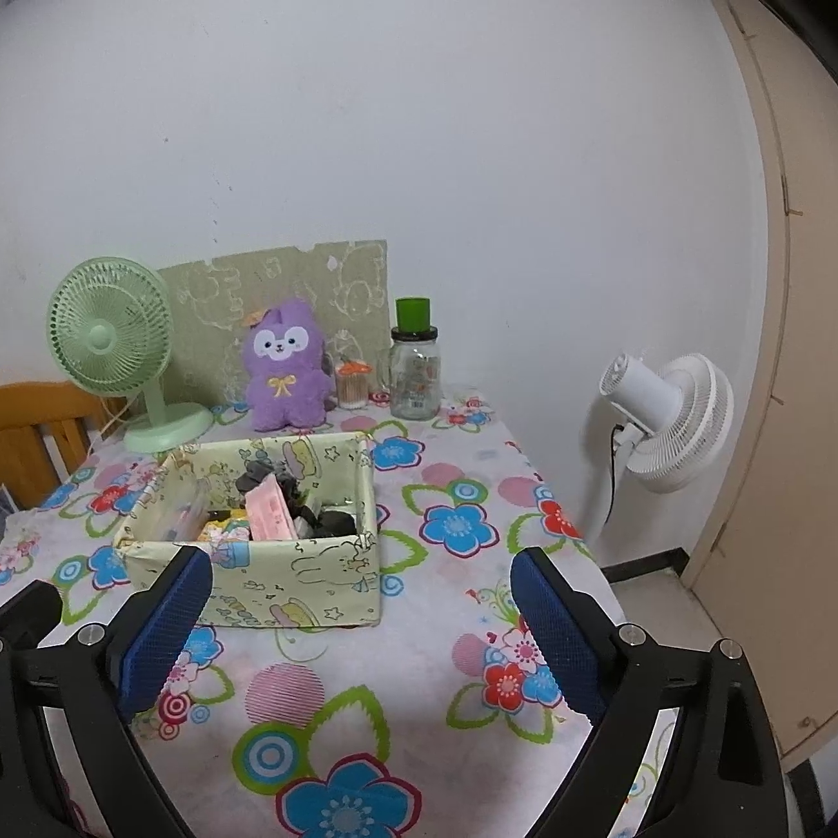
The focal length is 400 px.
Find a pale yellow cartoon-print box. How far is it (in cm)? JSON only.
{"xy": [300, 580], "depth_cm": 25.9}
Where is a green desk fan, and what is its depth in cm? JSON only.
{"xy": [113, 341], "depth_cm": 46.3}
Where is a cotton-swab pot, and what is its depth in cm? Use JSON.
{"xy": [352, 385], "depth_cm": 66.0}
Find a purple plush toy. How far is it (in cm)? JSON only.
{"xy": [287, 370], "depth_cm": 60.5}
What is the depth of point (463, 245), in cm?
63.1
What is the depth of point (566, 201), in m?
0.581
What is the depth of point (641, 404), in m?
0.582
